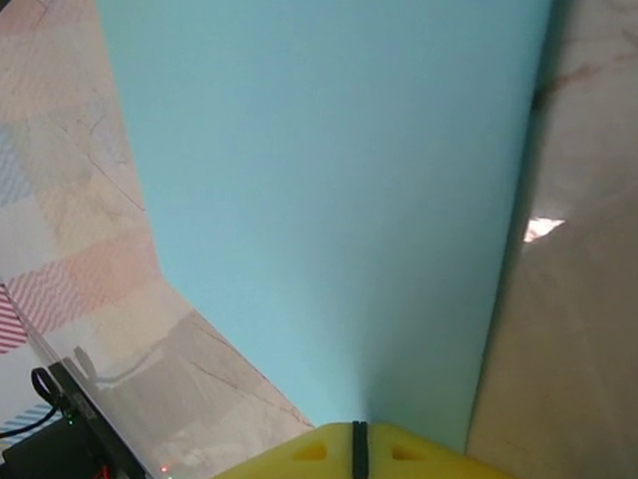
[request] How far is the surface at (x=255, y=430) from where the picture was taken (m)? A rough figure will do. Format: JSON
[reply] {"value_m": 0.15}
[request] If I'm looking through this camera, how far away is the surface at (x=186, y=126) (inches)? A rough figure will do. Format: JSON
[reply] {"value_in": 4}
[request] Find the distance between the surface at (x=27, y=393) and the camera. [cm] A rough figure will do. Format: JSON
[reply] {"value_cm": 72}
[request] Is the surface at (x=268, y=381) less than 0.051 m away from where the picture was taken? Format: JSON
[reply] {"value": false}
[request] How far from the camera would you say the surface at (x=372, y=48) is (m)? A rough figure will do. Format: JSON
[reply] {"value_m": 0.06}
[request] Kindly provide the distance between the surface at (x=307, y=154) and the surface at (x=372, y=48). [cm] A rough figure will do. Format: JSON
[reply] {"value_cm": 2}
